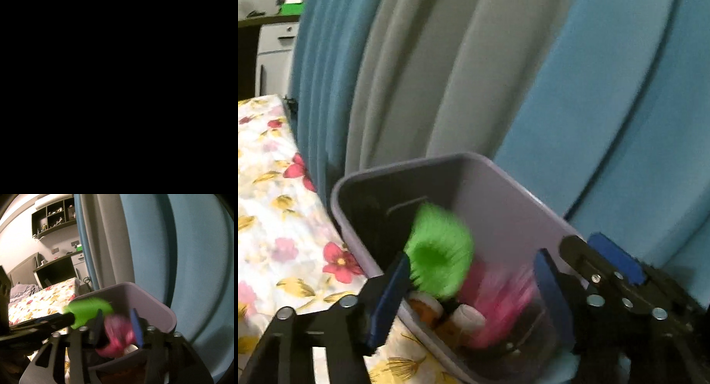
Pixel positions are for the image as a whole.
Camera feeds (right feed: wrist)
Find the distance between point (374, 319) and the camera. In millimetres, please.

Estimated at 69 mm.

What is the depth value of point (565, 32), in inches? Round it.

I'd say 8 in.

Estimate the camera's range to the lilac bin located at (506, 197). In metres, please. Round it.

Close to 0.33 m.

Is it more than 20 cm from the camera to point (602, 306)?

No

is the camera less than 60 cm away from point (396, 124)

Yes

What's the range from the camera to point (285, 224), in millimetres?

I'd say 174 mm.

